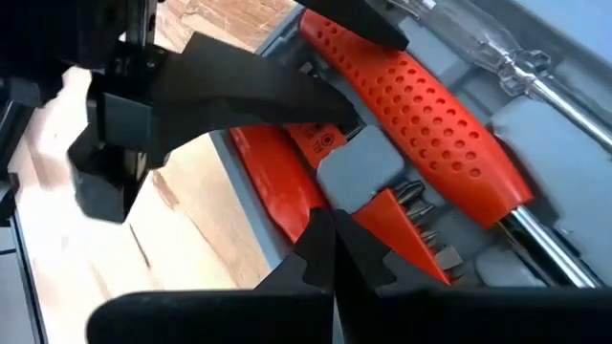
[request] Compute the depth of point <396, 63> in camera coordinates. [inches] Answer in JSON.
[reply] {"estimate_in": 4.3}
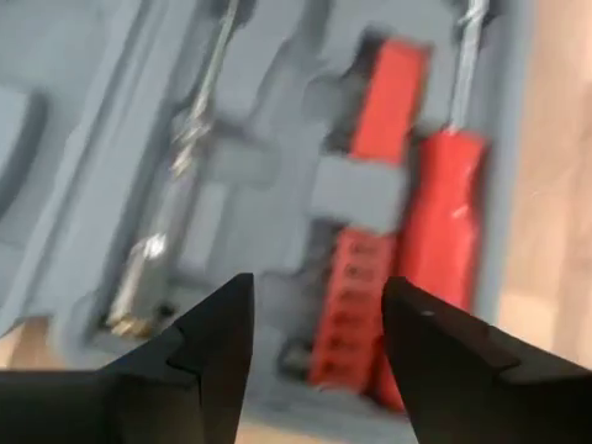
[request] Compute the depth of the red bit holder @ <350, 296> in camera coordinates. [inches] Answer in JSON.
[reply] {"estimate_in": 5.0}
